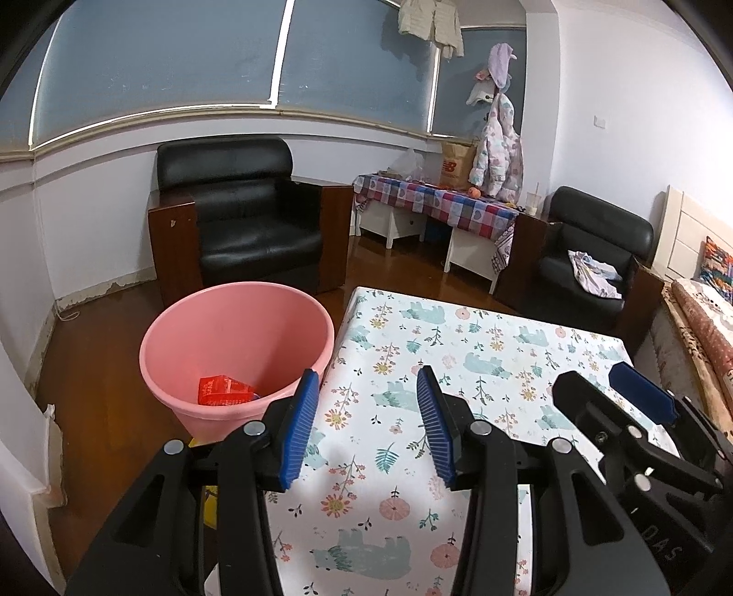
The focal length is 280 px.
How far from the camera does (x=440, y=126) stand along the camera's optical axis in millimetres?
2244

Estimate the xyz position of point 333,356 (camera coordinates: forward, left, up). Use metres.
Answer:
(0.326, 0.042, -0.065)

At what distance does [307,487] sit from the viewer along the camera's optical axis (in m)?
0.18

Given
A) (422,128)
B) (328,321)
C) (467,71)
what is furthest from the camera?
(422,128)

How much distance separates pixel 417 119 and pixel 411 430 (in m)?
2.69

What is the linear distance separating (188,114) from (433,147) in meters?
2.12

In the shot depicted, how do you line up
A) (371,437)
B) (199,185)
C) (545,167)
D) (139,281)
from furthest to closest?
1. (545,167)
2. (139,281)
3. (199,185)
4. (371,437)

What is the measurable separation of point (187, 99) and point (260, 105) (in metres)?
0.47

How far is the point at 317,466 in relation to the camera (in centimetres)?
19.5

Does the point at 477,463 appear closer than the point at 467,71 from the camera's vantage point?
Yes

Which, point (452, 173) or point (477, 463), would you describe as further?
point (452, 173)

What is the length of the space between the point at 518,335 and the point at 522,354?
0.04m

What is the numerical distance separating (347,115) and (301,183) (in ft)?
3.15

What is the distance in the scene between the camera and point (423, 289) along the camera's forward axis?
1.61 meters

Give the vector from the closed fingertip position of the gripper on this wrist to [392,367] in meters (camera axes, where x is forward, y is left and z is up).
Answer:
(0.187, -0.027, -0.042)

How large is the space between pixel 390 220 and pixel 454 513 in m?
2.04

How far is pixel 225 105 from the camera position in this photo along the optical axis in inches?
46.17

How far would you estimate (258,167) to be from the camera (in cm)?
135.2

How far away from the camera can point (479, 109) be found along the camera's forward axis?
183.7 cm

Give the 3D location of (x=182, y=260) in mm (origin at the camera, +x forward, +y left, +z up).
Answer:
(844, 667, 143)

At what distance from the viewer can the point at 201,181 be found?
3.817 ft

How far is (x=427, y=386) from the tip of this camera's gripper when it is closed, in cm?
3.3

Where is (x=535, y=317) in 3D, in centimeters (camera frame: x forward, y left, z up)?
(136.2, -91.6, -8.9)

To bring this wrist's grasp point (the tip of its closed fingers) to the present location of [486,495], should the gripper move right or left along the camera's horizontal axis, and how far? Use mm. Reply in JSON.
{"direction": "right", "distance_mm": 28}

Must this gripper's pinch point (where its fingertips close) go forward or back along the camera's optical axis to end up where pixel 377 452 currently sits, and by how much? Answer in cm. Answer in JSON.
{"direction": "forward", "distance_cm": 9.0}

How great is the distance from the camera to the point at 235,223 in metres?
1.22

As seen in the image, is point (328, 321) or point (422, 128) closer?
point (328, 321)
